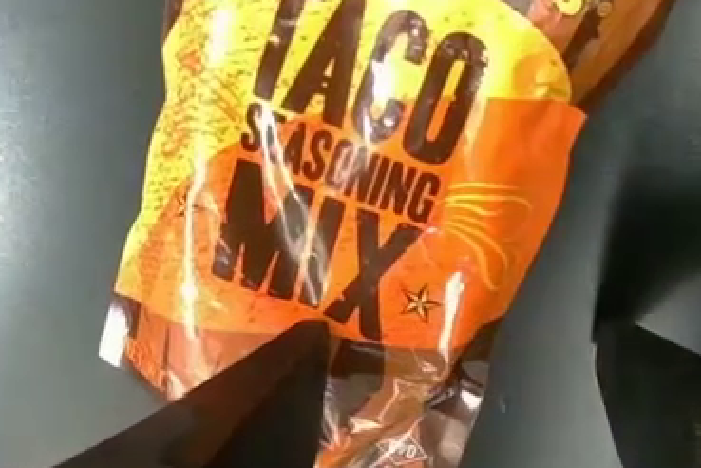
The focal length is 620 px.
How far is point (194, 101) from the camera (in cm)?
9.7
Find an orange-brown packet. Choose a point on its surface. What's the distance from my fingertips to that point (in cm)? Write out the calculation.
Where the fingertips would meet: pixel (465, 343), depth: about 11.0 cm
Orange-brown packet: pixel (405, 21), depth: about 8.5 cm
Forward = object depth - fingertip depth = 8.5 - 11.0 = -2.5 cm
Right of the fingertips: about -1.0 cm
Down from the fingertips: about -4.8 cm
Total distance = sqrt(forward^2 + right^2 + down^2) = sqrt((-2.5)^2 + (-1.0)^2 + (-4.8)^2) = 5.5 cm
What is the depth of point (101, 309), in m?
0.133
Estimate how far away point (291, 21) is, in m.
0.088
